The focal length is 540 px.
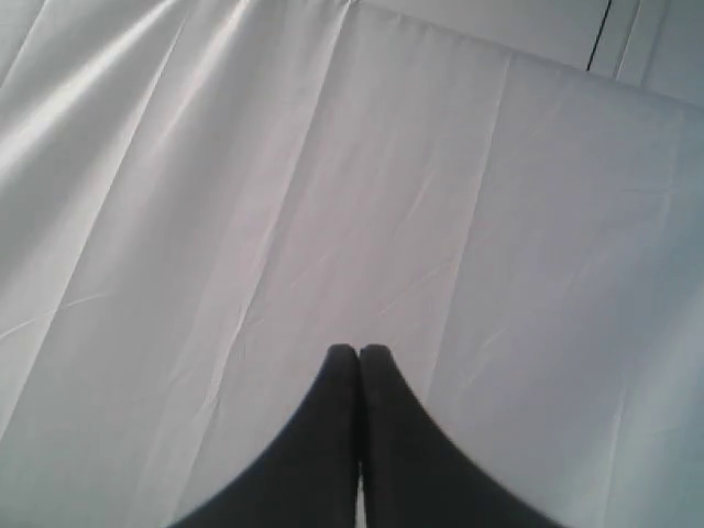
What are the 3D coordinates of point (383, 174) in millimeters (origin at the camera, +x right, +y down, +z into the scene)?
(49, -96, 796)

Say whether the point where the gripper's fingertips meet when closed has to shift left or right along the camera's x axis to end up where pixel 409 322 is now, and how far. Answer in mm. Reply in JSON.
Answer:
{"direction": "right", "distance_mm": 81}

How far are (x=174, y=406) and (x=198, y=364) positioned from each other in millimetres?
59

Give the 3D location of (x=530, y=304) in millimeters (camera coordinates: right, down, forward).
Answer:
(254, 91, 764)

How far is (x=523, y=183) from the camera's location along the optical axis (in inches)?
31.40

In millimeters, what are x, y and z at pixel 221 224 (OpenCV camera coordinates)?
(-181, -21, 763)

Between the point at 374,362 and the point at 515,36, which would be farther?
the point at 515,36

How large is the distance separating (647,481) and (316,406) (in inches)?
31.22

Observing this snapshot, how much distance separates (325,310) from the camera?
29.29 inches

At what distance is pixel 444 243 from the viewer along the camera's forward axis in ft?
2.54

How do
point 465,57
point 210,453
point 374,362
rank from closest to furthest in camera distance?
point 374,362 → point 210,453 → point 465,57

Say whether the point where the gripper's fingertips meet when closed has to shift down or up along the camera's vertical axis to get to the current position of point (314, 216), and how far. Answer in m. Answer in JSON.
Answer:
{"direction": "up", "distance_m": 0.065}

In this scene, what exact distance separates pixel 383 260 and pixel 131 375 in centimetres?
36.8

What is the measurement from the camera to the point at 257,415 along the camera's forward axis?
0.70 m

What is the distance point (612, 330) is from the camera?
76.3cm

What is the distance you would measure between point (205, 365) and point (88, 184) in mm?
301

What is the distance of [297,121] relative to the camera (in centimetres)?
79.9

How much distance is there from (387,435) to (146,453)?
707mm

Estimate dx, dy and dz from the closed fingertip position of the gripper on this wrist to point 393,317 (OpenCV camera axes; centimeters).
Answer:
(5.8, 7.6, 62.8)

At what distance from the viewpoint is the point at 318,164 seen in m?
0.79

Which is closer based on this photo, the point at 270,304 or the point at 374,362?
the point at 374,362

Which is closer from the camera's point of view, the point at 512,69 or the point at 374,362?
the point at 374,362

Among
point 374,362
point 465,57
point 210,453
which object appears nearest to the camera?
point 374,362

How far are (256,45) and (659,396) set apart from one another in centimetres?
75.2

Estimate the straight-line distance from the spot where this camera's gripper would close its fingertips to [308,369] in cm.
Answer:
62.2

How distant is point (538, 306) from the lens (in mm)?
764

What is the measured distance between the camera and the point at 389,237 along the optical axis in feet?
2.54
